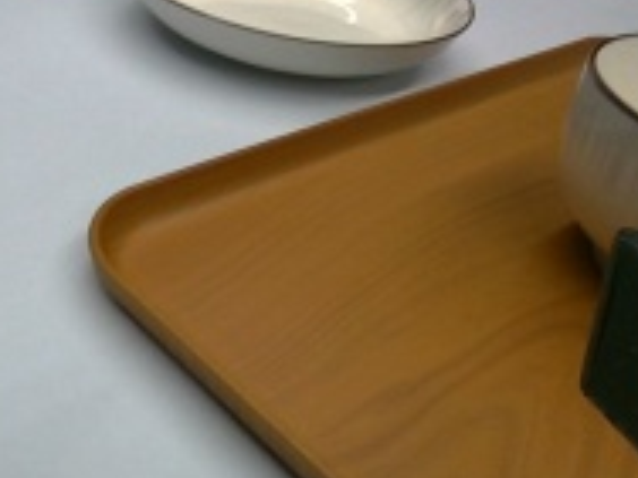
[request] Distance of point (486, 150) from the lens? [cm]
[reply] 33.7 cm
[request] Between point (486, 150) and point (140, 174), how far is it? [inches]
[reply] 6.0 in
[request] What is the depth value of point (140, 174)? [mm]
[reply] 273 mm
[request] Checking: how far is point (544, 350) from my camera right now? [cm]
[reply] 23.4 cm
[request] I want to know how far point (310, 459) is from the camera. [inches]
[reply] 6.6 in
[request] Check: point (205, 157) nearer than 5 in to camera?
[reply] No
